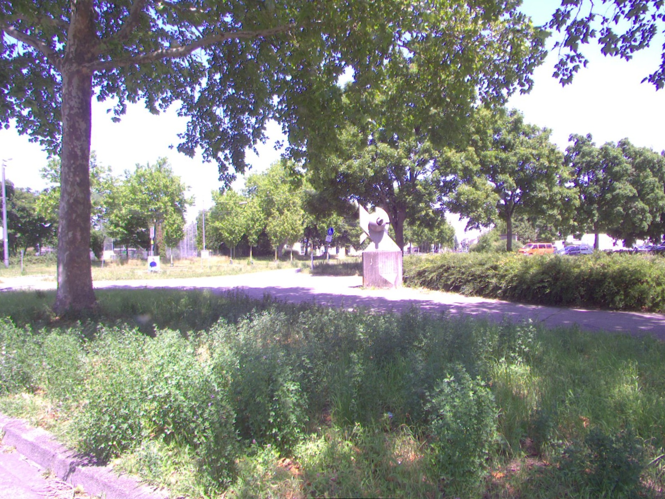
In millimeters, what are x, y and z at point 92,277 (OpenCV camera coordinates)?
(-5096, 589, 8897)

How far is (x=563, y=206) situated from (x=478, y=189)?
929 centimetres

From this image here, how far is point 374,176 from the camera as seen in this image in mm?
23308

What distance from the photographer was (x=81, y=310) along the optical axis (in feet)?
27.3

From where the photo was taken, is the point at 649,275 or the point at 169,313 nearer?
the point at 169,313

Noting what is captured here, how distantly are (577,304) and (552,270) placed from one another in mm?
1073

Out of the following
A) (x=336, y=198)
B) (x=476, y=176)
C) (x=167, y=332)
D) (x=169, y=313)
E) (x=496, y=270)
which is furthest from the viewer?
(x=476, y=176)

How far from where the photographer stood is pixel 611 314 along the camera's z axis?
345 inches

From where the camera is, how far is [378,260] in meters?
15.8

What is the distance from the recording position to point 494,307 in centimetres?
1043

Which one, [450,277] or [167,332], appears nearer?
[167,332]

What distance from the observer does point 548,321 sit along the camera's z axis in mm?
8174

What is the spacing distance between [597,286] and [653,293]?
1087 mm

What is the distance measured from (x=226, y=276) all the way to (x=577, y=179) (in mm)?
27978

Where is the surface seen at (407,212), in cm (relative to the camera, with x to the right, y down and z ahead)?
(478, -223, 2560)

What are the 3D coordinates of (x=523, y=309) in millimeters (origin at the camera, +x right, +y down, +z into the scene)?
(4684, 1415, 9809)

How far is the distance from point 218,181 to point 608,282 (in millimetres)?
11541

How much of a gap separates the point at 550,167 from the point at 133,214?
52791mm

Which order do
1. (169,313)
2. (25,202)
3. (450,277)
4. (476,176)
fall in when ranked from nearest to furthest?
(169,313) → (450,277) → (476,176) → (25,202)

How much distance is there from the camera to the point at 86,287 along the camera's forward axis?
864 cm

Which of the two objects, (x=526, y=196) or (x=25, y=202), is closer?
(x=526, y=196)

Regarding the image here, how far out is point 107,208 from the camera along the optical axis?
50444 millimetres

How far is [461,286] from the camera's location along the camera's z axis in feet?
45.0
